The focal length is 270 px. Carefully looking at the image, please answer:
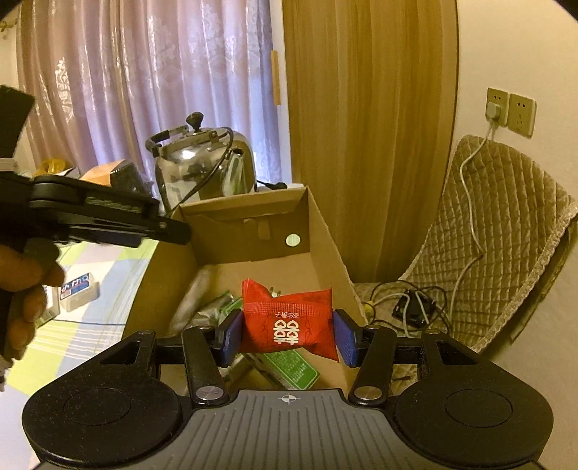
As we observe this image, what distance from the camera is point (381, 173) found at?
2.427ft

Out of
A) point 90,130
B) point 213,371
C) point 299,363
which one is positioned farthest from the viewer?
point 90,130

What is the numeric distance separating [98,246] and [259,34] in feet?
4.142

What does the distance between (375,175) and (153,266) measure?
0.656 m

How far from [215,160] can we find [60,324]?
0.439m

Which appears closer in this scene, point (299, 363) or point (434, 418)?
point (434, 418)

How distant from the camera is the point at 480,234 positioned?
52.9 centimetres

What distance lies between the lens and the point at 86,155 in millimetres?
1314

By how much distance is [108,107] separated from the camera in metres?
1.151

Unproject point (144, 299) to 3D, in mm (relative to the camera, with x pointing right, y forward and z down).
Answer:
(-154, 258, 52)

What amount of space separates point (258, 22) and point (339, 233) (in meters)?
1.179

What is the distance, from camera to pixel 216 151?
0.469 meters

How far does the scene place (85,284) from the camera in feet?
1.330

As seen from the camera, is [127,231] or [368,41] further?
[368,41]

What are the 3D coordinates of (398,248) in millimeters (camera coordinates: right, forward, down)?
(394, 918, -7)

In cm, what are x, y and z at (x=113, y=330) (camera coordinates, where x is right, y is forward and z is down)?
(-28.3, 36.0, 13.0)

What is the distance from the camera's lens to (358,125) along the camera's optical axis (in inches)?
25.58

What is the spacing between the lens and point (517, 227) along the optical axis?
408 mm

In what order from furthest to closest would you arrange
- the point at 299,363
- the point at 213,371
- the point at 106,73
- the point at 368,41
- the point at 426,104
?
the point at 106,73 → the point at 426,104 → the point at 368,41 → the point at 299,363 → the point at 213,371

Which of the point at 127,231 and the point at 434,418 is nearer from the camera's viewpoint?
the point at 434,418

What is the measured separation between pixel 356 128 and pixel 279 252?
422mm

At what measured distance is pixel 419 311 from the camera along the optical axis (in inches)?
27.93
